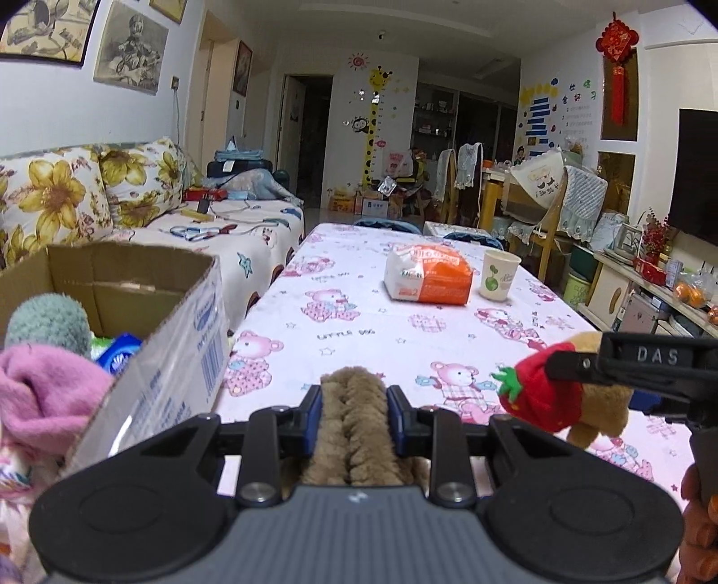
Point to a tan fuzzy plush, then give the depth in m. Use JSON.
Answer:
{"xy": [352, 431], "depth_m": 0.108}

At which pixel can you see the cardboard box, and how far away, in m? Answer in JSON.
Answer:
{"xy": [180, 351], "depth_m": 0.140}

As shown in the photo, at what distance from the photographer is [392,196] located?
3261 millimetres

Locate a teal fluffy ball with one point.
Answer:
(47, 324)

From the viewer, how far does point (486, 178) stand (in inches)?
63.97

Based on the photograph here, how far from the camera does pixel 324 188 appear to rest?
3.335 m

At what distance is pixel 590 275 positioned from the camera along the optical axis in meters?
1.293

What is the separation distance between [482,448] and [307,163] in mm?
4236

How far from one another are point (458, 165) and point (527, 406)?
198.5 centimetres

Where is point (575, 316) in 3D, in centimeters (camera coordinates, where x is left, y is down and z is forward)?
(-34.0, 0.1, 44.5)

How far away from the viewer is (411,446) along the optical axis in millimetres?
95

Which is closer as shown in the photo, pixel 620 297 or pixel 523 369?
pixel 523 369

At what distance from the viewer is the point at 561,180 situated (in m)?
1.288

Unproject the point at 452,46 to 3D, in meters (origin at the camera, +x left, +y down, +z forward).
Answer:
(-0.868, -2.452, 2.231)

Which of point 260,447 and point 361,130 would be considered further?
point 361,130

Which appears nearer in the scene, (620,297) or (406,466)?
(406,466)

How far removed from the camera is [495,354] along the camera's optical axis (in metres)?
0.319

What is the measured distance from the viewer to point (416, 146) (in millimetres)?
3598

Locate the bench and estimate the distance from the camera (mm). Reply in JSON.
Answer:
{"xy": [404, 333], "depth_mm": 340}

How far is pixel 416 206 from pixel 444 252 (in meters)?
3.255

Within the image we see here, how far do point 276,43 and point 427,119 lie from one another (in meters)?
1.961
